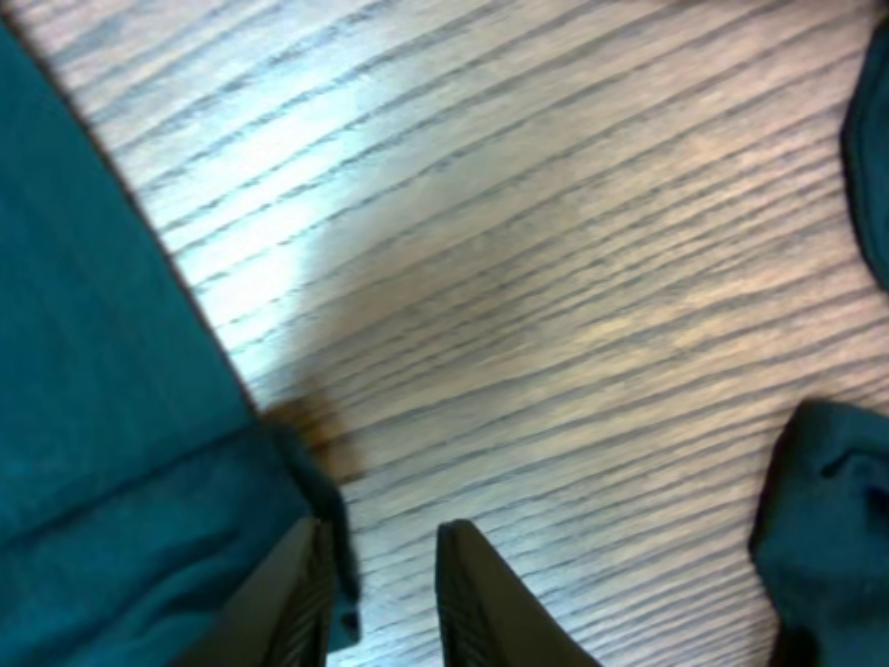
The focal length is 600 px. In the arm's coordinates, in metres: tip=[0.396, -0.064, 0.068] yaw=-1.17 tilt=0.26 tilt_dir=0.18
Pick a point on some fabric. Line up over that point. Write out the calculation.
Fabric: at (50, 490)
Spot straight below the gripper: (367, 410)
Error right in the picture ≈ -0.088 m
Error up in the picture ≈ -0.023 m
Picture right, in the arm's axes = (cos(yaw), sin(yaw)) = (cos(-1.17), sin(-1.17)) = (0.390, -0.921)
Picture up, in the arm's axes = (-sin(yaw), cos(yaw)) = (0.921, 0.390)
Move = error right × picture right + error up × picture up = -0.088 × (0.390, -0.921) + (-0.023) × (0.921, 0.390) = (-0.056, 0.072) m
Goal = tip + move = (0.396, -0.064) + (-0.056, 0.072) = (0.340, 0.008) m
Length of the move = √((-0.056)² + 0.072²) = 0.091 m
Lined up already (within 0.02 m)? 0.091 ≥ 0.02, so no
